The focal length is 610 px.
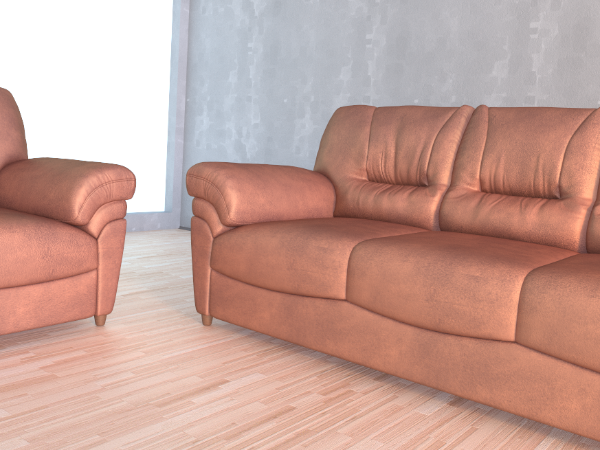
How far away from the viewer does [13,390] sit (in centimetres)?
173

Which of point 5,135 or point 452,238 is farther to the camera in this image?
point 5,135

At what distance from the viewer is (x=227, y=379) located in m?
1.91

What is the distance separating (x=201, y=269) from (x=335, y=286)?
25.6 inches

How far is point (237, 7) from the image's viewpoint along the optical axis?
15.1 feet

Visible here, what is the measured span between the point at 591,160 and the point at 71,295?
1.93 meters

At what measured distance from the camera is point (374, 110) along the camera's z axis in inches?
112

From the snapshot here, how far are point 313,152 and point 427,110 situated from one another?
1627 millimetres

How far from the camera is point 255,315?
224 centimetres

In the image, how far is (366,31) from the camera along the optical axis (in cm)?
390

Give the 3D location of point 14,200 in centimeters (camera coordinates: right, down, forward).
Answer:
(-112, -10, 242)

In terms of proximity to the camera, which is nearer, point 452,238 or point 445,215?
point 452,238

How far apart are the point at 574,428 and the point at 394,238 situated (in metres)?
0.77

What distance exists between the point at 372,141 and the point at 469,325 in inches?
47.8

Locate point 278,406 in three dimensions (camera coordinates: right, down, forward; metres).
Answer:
(-0.06, 0.52, 1.73)

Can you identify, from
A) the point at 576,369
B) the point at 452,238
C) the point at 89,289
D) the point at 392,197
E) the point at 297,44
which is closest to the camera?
the point at 576,369

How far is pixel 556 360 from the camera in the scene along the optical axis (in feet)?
5.18

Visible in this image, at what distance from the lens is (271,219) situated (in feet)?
8.05

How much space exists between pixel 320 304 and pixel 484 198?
2.57 ft

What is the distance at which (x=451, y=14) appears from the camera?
353 cm

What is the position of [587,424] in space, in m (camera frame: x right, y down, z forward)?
(0.73, 0.50, 1.53)

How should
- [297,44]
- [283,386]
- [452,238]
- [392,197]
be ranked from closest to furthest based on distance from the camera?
1. [283,386]
2. [452,238]
3. [392,197]
4. [297,44]

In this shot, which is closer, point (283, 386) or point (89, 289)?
point (283, 386)
